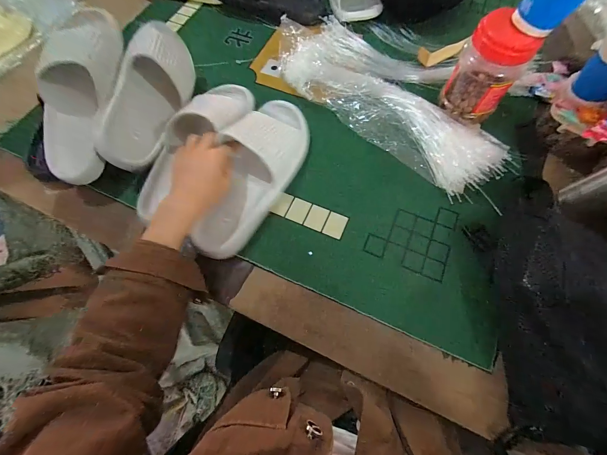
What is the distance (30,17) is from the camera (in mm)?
621

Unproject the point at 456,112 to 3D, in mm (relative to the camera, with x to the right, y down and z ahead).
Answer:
(262, -198, 457)

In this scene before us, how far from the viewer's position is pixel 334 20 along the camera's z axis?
0.588 metres

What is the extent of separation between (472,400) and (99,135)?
61.3 cm

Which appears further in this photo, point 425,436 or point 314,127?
point 314,127

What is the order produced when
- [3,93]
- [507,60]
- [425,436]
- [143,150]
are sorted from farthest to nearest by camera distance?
[3,93], [143,150], [507,60], [425,436]

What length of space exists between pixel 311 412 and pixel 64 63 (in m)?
0.515

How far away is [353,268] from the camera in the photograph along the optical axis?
15.16 inches

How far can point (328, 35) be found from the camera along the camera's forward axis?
568 mm

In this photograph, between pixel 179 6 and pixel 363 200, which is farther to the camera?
pixel 179 6

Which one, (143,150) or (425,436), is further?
(143,150)

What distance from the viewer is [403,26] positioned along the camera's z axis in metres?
0.614

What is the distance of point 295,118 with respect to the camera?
46.1cm

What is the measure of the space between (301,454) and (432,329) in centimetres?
22.3

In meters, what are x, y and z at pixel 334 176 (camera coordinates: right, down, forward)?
(0.052, -0.085, 0.442)

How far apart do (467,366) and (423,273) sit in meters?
0.122

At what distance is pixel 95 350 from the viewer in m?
0.260

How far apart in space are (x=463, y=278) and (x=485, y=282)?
0.027m

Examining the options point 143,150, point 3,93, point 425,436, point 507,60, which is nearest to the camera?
point 425,436

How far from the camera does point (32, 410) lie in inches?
8.83

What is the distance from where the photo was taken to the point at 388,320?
0.358m

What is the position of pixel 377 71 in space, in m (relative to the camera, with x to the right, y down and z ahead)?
(0.146, -0.308, 0.524)

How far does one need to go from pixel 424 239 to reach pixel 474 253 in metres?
0.069
